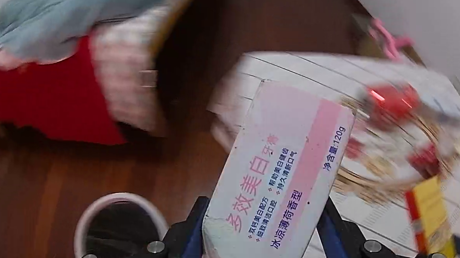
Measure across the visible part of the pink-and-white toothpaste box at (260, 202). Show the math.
Real size ≈ 4.7 cm
Opposite edges: (216, 184), (316, 225)
Apparent size = √((316 − 216)² + (225 − 184)²) = 108 px
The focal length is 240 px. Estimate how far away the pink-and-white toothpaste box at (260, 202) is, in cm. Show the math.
Distance = focal length × real size / apparent size = 240 × 4.7 / 108 = 10.4 cm
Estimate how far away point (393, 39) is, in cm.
104.2
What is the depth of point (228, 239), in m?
0.094
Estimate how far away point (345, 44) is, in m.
1.326
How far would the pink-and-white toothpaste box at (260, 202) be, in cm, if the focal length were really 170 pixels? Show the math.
Distance = focal length × real size / apparent size = 170 × 4.7 / 108 = 7.4 cm
